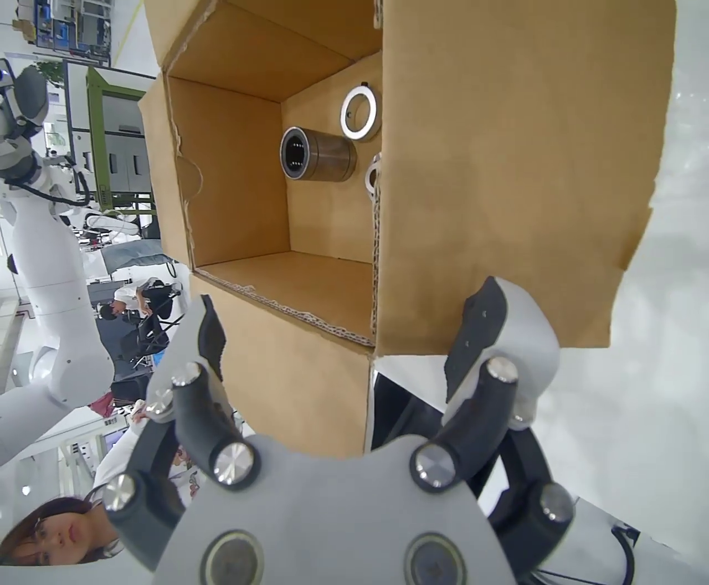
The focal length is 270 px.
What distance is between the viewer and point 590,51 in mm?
97

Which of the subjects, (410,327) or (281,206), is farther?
(281,206)

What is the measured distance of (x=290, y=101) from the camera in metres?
0.358

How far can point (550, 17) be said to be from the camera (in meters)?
0.093

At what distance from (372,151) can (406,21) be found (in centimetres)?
19.8

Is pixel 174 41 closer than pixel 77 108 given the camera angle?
Yes

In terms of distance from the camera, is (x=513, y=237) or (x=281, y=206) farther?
(x=281, y=206)

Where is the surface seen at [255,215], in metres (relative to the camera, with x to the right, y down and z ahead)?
(-0.125, -0.095, 0.376)

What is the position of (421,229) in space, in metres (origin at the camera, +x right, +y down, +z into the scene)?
(0.033, -0.022, 0.112)

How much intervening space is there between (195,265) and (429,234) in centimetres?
31.2

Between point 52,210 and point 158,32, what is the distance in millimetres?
323

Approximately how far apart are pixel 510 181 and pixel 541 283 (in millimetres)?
51

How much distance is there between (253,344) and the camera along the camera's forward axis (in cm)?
21.5

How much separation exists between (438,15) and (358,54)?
0.706 feet

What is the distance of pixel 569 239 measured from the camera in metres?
0.117

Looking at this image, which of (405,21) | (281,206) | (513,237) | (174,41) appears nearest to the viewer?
(405,21)

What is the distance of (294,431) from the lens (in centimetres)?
19.5

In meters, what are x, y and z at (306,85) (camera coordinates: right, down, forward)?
(-0.045, -0.248, 0.323)

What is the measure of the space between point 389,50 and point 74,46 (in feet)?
20.371

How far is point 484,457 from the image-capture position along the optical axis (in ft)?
0.199

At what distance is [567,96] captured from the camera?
10.2cm

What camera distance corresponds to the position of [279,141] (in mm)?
382

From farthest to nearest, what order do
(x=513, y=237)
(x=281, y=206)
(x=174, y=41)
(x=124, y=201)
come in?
(x=124, y=201) > (x=281, y=206) > (x=174, y=41) > (x=513, y=237)
